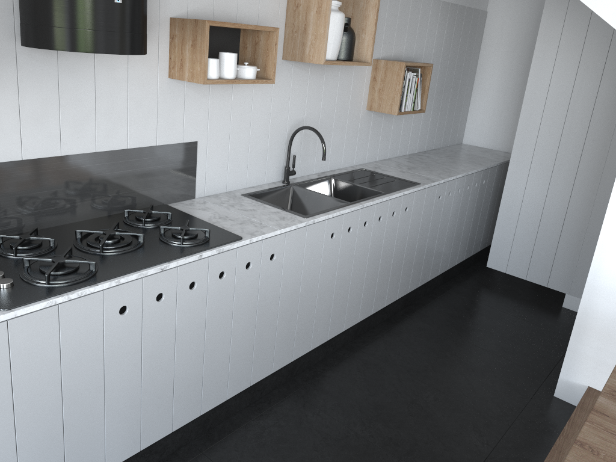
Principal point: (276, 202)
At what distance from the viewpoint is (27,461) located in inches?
67.5

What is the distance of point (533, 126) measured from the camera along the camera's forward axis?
12.6 feet

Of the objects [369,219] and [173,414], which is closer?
[173,414]

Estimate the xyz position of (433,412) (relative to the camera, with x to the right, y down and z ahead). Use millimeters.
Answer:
(778, 1045, 2639)

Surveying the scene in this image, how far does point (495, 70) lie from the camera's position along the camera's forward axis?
4.78m

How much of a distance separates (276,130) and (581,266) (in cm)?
244

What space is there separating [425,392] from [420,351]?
1.33ft

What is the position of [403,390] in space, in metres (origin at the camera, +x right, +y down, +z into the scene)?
(0.67, 0.99, 2.80)

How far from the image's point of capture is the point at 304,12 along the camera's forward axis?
2.78 meters

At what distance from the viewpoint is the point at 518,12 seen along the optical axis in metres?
4.57

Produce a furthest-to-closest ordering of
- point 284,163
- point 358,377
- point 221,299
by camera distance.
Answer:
point 284,163, point 358,377, point 221,299

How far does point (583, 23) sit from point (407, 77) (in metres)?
1.21

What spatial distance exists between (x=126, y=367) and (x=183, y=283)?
0.36m

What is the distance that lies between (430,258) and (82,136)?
256cm

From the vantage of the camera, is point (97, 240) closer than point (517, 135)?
Yes

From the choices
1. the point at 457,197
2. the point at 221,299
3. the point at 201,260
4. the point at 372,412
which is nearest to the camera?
the point at 201,260

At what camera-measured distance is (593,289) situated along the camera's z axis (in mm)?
2642

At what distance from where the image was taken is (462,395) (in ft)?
9.17

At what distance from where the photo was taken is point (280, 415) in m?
2.53

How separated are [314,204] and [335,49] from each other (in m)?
0.85

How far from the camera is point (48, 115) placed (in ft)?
6.71

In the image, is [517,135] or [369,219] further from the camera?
[517,135]

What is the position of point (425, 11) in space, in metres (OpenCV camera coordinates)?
(1.09, -1.41, 3.93)
